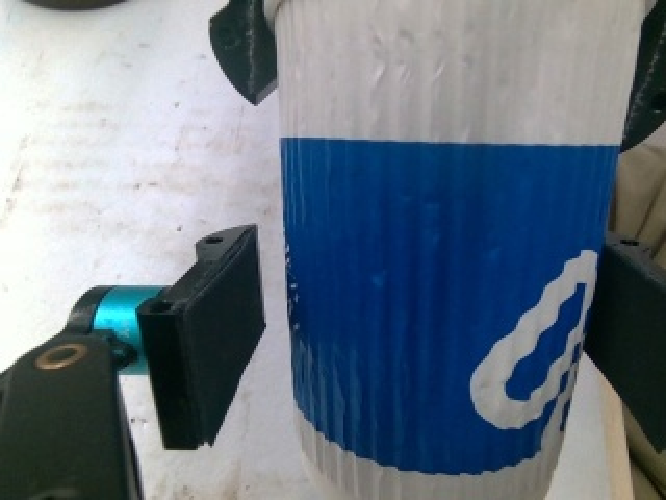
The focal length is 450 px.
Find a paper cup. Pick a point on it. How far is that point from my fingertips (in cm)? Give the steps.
Where the fingertips would meet: pixel (413, 279), depth ≈ 11.4 cm
Paper cup: pixel (452, 98), depth ≈ 5.4 cm
Ahead = object depth − fingertip depth = 5.4 − 11.4 = -6.0 cm
Right of the fingertips ≈ 0.0 cm
Down from the fingertips ≈ -2.5 cm
Distance = √(ahead² + right² + down²) = √((-6.0)² + 0.0² + (-2.5)²) = 6.5 cm
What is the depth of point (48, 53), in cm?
23.6
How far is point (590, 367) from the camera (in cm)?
18.8
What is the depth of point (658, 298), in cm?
6.9
